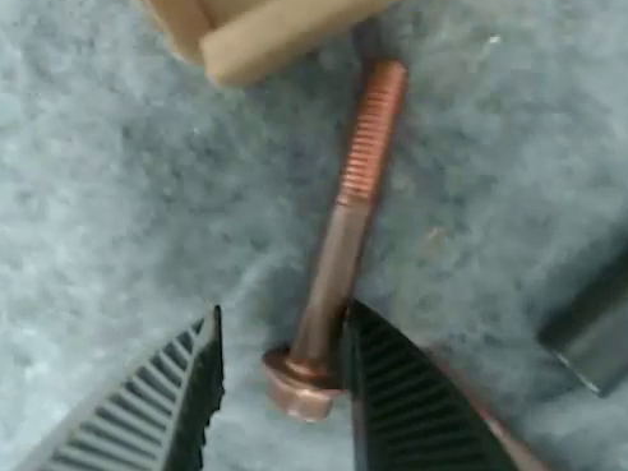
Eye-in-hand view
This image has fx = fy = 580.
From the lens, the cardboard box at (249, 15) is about 0.090 meters away.
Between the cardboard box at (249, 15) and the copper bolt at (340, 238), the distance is 0.052 meters.
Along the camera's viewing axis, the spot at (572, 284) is 0.133 meters out.
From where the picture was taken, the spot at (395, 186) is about 0.132 meters away.
